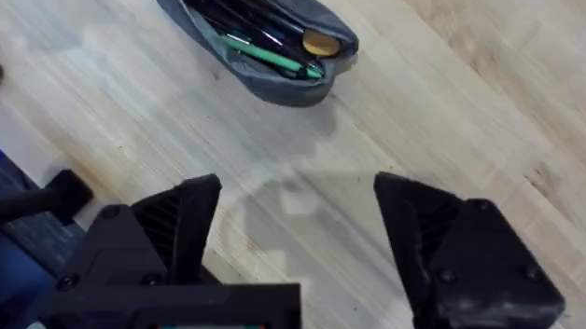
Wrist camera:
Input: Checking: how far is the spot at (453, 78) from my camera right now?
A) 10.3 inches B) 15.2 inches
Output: B
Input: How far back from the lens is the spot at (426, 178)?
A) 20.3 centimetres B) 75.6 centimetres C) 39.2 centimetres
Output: C
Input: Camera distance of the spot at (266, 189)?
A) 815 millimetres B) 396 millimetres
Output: B
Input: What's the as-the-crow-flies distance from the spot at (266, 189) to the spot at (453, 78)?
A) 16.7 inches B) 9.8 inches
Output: B
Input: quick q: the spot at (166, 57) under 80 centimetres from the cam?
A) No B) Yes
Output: B
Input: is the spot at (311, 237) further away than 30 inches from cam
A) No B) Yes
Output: A
